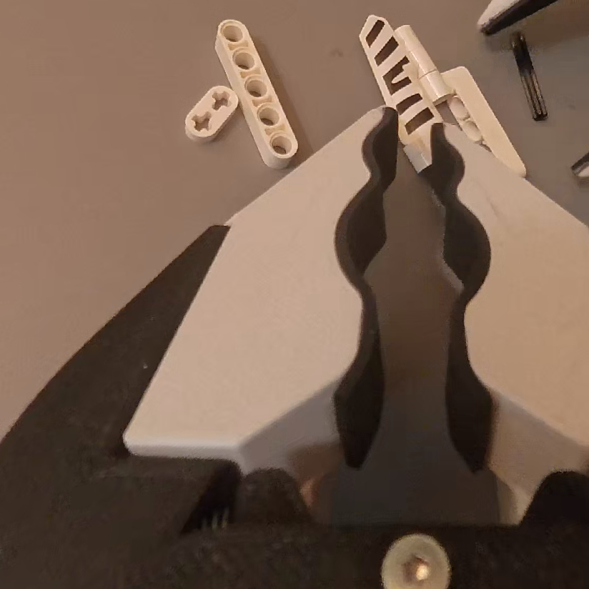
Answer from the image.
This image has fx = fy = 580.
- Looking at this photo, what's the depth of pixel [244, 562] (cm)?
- 5.9 cm.
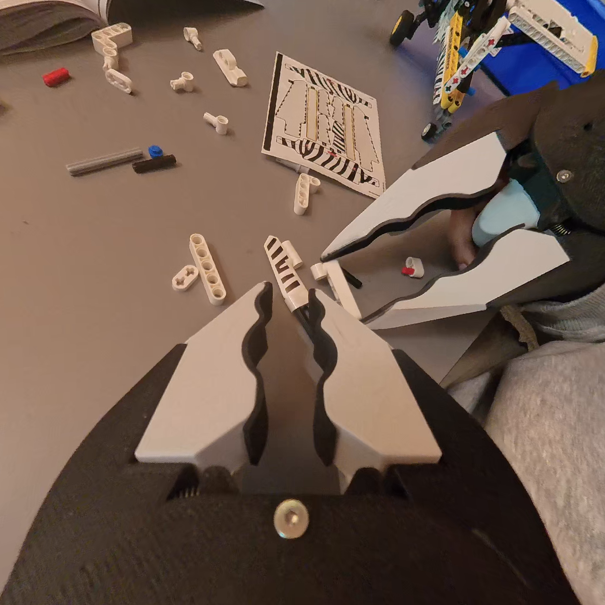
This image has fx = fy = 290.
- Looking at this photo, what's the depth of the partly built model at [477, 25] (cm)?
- 28.8 cm.
